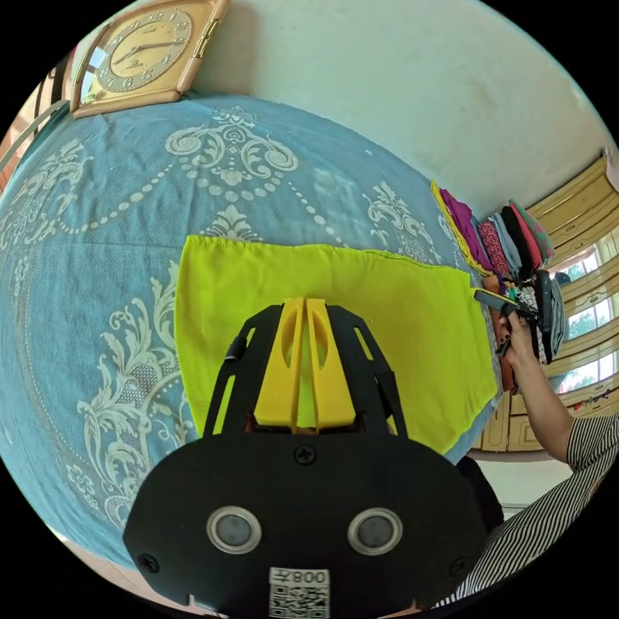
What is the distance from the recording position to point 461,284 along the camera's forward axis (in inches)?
27.00

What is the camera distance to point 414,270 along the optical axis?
1.901 ft

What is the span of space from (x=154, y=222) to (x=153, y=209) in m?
0.036

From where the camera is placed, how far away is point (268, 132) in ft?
1.639

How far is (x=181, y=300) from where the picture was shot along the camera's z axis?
259 mm

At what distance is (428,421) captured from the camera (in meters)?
0.428

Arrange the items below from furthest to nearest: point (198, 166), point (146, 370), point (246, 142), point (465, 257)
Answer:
point (465, 257), point (246, 142), point (198, 166), point (146, 370)

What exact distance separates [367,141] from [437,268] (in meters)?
0.785

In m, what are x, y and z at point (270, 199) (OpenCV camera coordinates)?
(-0.093, -0.268, 0.424)

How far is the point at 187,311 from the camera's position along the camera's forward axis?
0.849ft

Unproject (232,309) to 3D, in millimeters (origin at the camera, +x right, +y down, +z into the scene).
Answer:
(-119, 1, 287)

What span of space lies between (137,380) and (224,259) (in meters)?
0.244

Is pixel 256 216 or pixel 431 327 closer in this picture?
pixel 256 216

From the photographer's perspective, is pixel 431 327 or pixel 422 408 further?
pixel 431 327

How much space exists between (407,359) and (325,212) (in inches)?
17.46

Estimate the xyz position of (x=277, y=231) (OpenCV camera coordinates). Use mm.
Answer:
(-71, -173, 407)

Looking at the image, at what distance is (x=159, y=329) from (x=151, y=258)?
131 mm

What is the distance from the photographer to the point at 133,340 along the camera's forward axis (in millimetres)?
230

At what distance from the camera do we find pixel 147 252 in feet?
0.883

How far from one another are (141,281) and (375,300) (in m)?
0.493

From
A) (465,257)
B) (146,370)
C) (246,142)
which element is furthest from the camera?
(465,257)

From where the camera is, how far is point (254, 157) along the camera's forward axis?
0.440 metres

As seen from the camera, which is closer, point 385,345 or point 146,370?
point 146,370
